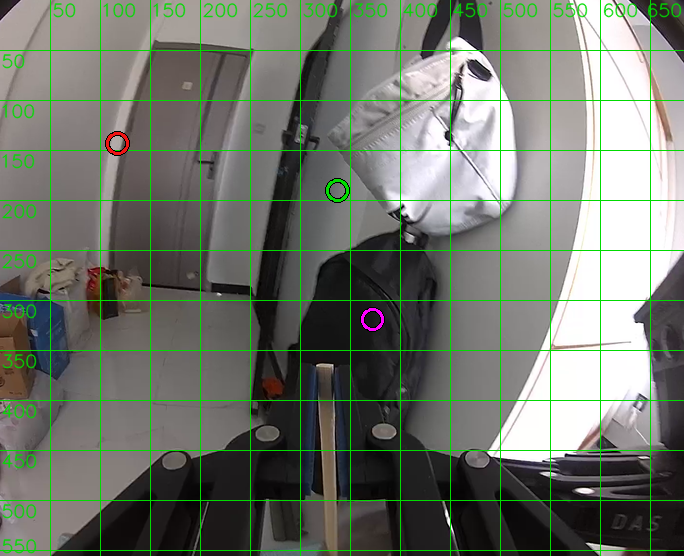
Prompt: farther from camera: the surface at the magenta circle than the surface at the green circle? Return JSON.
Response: {"value": false}

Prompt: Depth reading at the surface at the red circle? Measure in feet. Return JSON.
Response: {"value_ft": 5.2}

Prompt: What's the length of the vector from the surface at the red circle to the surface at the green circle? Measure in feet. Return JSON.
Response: {"value_ft": 6.3}

